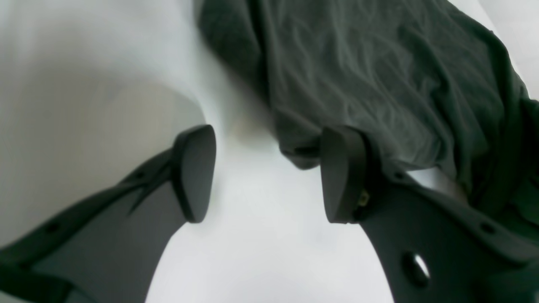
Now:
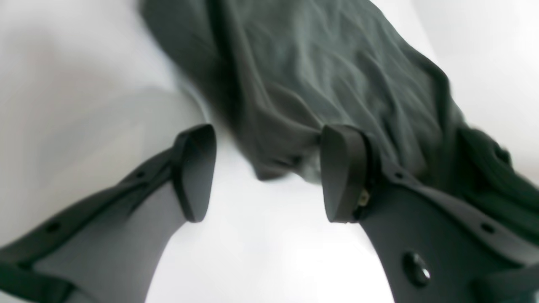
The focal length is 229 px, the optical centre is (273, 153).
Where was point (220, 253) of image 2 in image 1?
[275, 228]
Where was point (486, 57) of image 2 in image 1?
out of view
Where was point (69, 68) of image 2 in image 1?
[155, 82]
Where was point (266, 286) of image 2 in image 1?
[317, 260]
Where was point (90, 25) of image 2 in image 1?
[166, 45]
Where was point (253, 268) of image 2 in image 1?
[305, 243]
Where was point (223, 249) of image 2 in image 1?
[278, 225]
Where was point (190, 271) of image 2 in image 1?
[252, 242]
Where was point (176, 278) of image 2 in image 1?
[241, 247]
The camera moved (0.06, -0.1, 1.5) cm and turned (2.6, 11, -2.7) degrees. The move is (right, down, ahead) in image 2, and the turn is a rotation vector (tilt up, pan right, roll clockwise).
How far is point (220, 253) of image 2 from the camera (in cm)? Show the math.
Same point in image 1: (275, 228)
Lens distortion: small
Without the rotation = (275, 228) rotated by (-2.6, -11, 2.7) degrees = (226, 240)
Parallax in y = 240 − 253 = -13 px
Pixels from centre = 240 − 153 = 87 px
Depth = (focal length × move down − pixels from centre × move ahead) / parallax = (229 × (-0.1) − 87 × 1.5) / (-13) = (-22.9 − 130.5) / (-13) = -153.4 / (-13) = 11.8 cm
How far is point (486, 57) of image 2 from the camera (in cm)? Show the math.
Same point in image 1: out of view, so can't triangulate
Depth ≈ 40.7 cm
